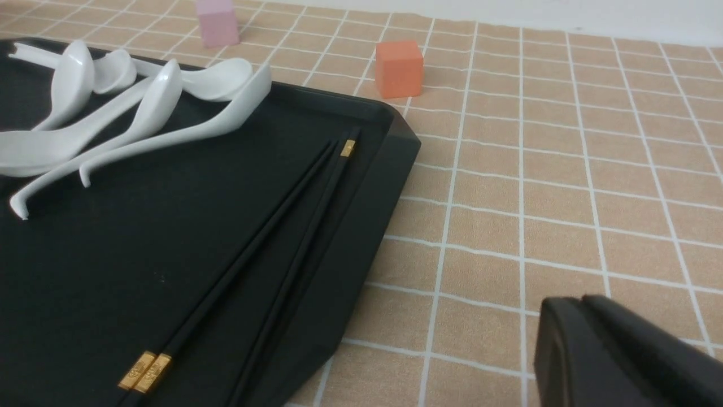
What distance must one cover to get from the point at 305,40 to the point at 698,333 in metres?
0.438

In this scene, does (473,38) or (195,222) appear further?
(473,38)

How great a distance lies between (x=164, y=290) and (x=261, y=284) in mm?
53

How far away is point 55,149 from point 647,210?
41.3 cm

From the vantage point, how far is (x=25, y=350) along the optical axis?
10.10 inches

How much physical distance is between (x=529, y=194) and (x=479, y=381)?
0.157 metres

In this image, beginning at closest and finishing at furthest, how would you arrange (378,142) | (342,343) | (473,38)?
(342,343) < (378,142) < (473,38)

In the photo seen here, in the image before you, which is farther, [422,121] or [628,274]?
[422,121]

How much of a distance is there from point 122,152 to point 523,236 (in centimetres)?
27.4

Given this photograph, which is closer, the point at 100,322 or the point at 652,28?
the point at 100,322

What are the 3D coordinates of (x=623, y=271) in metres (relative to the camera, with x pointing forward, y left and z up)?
(0.309, -0.157, -0.038)

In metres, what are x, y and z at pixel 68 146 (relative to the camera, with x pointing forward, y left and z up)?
(0.365, 0.209, 0.043)

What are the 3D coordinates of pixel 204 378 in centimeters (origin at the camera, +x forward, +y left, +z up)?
(24.5, 7.5, -8.2)

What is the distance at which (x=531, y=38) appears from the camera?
0.566 metres

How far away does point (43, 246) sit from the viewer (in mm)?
310

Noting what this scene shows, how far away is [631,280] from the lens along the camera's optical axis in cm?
30.4

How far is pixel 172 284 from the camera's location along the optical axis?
0.947ft

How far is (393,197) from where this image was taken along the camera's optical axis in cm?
32.4

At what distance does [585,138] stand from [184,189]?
314 mm

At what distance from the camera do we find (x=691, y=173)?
0.387m

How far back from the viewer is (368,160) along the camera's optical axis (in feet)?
1.246

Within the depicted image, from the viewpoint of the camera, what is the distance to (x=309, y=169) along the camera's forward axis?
0.368 metres

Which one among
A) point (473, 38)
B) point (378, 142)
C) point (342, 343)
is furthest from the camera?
point (473, 38)
